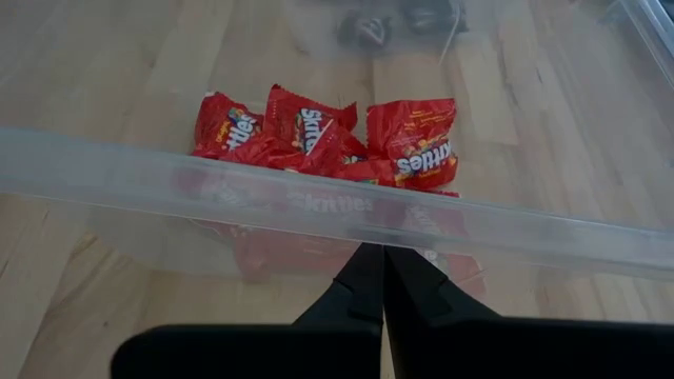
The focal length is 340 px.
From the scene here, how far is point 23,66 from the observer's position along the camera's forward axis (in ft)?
0.839

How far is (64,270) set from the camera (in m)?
0.195

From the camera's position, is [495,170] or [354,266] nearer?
[354,266]

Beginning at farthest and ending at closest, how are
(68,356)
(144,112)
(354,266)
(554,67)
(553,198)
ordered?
(554,67), (553,198), (144,112), (68,356), (354,266)

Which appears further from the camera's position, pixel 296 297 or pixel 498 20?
pixel 498 20

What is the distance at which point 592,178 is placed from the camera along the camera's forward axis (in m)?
0.305

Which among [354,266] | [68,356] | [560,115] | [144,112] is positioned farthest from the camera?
[560,115]

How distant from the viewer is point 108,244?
205 mm

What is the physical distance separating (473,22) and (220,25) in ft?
0.915

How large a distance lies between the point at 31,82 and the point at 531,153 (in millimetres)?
407

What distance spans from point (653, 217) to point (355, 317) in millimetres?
359

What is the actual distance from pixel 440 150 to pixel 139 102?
227 millimetres

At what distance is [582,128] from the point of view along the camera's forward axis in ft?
1.103

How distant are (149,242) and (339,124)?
14.6cm

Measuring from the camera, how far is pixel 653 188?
31.3 centimetres

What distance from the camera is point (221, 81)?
0.283 meters

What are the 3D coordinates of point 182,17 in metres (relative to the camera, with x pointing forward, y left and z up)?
(0.312, 0.145, 0.160)

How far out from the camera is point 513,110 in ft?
1.088

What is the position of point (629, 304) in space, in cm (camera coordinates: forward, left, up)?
(25.0, -21.2, -8.3)

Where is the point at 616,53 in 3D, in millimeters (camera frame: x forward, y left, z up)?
(418, -340, 170)

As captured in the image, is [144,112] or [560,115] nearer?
[144,112]

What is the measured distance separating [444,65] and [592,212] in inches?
7.44

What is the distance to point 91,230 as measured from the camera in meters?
0.207
